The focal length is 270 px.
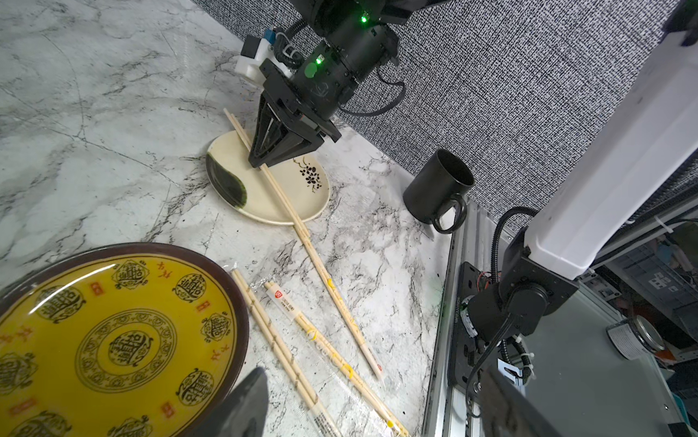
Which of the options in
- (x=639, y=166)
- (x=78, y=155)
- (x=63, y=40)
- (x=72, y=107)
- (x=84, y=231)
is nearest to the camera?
(x=639, y=166)

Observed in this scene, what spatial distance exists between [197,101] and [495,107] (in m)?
0.487

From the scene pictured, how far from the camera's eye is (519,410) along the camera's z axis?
66 millimetres

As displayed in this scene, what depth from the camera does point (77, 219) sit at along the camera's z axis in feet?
0.780

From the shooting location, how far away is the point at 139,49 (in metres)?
0.388

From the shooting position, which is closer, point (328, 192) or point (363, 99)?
point (328, 192)

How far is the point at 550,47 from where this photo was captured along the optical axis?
1.377 ft

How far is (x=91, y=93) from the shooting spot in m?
0.314

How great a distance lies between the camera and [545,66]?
0.433 metres

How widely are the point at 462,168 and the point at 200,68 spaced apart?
430 mm

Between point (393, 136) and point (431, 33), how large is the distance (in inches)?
7.37

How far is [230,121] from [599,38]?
21.93 inches

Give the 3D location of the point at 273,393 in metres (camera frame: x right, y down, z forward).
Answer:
(-0.061, 0.134, 0.225)

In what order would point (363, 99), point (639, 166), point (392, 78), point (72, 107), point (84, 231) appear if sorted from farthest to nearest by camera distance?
point (363, 99) → point (392, 78) → point (72, 107) → point (84, 231) → point (639, 166)

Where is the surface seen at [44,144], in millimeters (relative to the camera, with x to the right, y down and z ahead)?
(-264, -60, 262)

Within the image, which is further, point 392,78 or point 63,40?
point 392,78

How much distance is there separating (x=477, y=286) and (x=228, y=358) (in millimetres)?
353

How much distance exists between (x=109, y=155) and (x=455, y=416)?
1.409 ft

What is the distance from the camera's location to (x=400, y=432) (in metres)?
0.247

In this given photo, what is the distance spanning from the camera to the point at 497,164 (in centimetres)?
54.0

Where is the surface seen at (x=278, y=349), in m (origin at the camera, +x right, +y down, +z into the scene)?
(-0.061, 0.108, 0.243)

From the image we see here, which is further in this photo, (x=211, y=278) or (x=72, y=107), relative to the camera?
(x=72, y=107)

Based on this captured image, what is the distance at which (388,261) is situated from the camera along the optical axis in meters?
0.371
